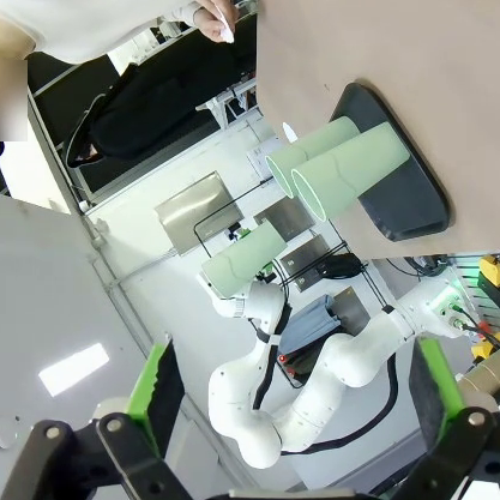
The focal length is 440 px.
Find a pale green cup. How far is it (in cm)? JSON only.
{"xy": [333, 179], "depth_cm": 56.7}
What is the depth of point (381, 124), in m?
0.61
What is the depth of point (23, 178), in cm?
349.7
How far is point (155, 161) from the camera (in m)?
4.65
